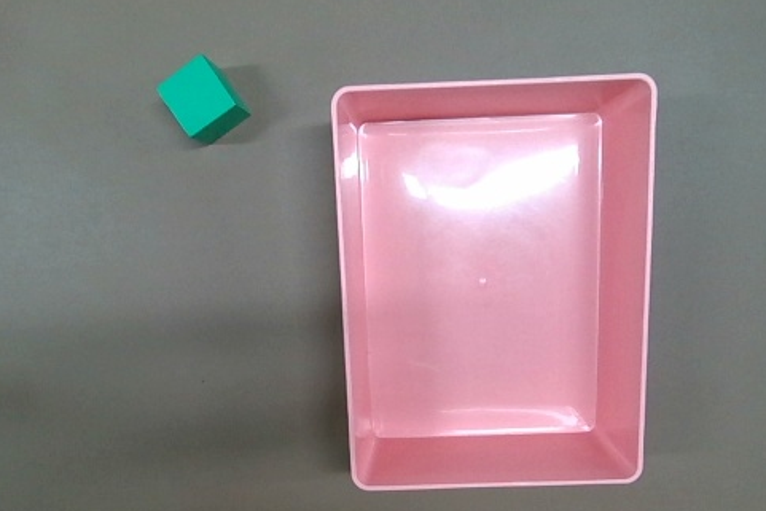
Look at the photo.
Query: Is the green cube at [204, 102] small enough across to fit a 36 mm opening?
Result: No.
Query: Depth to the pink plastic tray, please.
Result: About 559 mm.
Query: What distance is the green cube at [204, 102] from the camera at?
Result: About 504 mm.
